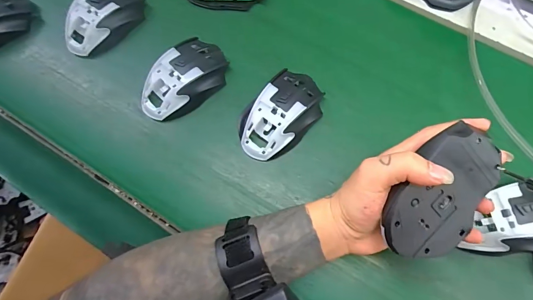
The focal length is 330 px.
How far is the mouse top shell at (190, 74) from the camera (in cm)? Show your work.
Opposite edges: (142, 110), (219, 49)
Actual size: about 12.1 cm
Apparent size = sqrt((219 - 142)^2 + (110 - 49)^2) = 98 px
Depth = focal length * actual size / apparent size = 330 * 12.1 / 98 = 40.7 cm
